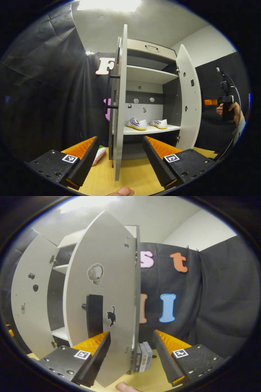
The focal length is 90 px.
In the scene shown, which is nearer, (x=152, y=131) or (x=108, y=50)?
(x=152, y=131)

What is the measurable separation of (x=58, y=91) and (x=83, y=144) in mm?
592

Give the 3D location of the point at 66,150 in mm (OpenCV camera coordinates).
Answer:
(-79, 78, 68)

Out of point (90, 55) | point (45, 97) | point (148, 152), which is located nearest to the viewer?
point (148, 152)

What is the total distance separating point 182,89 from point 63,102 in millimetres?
928

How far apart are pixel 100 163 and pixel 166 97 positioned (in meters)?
0.827

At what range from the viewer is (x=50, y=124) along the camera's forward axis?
0.360m

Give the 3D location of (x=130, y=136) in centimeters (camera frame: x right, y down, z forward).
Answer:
(0.4, 36.3, 66.6)

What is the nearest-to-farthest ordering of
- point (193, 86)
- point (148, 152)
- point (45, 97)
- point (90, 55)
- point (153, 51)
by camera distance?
1. point (148, 152)
2. point (45, 97)
3. point (193, 86)
4. point (153, 51)
5. point (90, 55)

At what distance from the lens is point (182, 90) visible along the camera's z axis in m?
0.542

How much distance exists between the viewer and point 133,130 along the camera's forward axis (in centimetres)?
46.5

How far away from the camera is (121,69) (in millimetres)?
218

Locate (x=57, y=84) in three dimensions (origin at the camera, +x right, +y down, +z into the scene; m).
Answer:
(-0.504, -0.110, 0.438)

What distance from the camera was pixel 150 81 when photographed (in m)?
0.755

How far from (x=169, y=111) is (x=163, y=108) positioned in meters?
0.108

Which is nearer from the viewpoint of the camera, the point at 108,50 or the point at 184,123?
the point at 184,123

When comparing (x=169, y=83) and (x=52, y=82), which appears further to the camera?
(x=169, y=83)

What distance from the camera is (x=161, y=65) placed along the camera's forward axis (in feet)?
2.382

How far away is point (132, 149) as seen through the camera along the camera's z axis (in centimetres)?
53.8

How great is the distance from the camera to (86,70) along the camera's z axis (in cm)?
93.6

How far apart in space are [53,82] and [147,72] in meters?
0.653

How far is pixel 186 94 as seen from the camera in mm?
500

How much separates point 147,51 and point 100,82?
66.8cm
